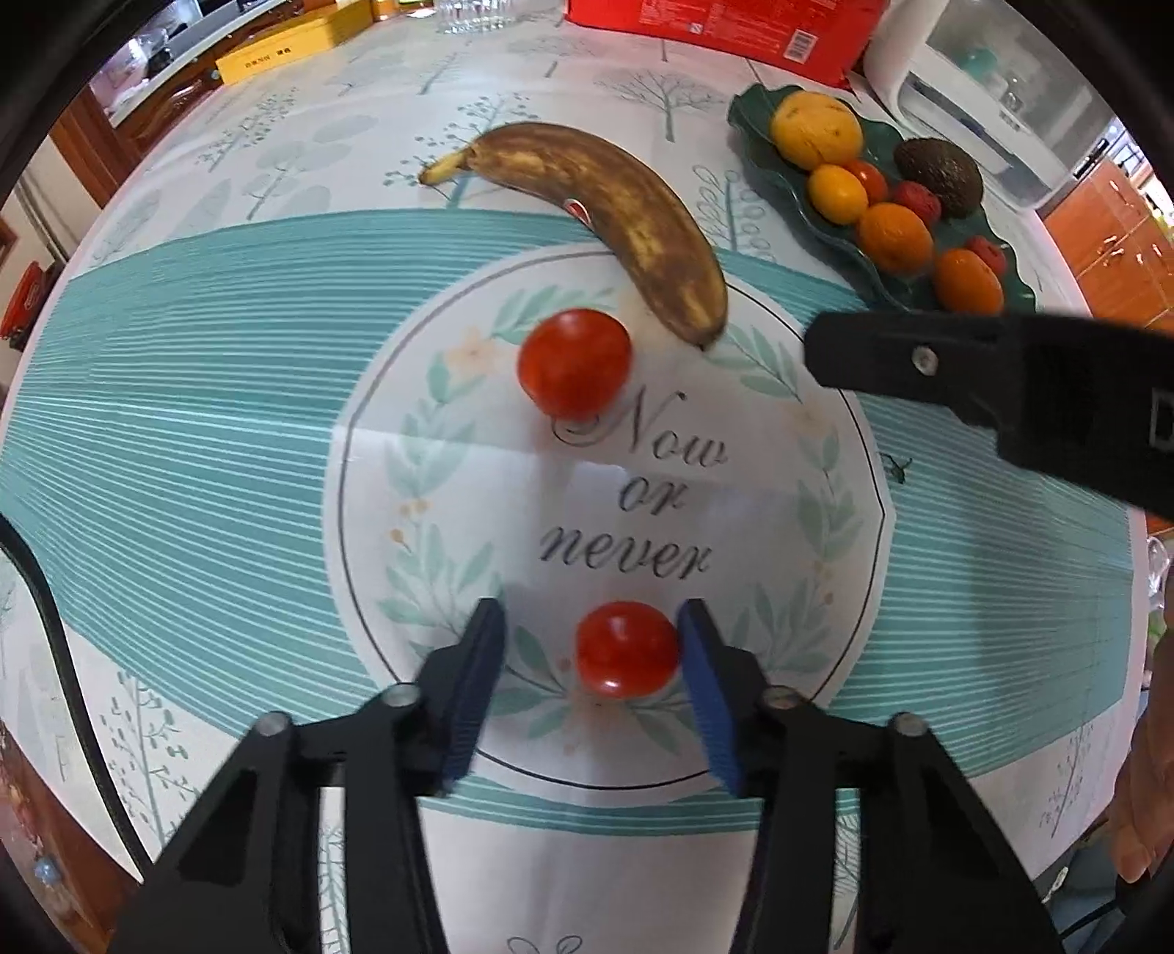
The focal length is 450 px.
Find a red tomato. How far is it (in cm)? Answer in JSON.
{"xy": [577, 359], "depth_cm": 12.5}
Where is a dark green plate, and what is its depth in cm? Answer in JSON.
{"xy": [780, 180], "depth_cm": 15.5}
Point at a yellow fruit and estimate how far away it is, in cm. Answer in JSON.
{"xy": [837, 194], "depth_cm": 16.0}
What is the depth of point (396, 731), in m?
0.066
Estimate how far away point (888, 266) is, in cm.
16.0
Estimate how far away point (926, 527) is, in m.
0.150
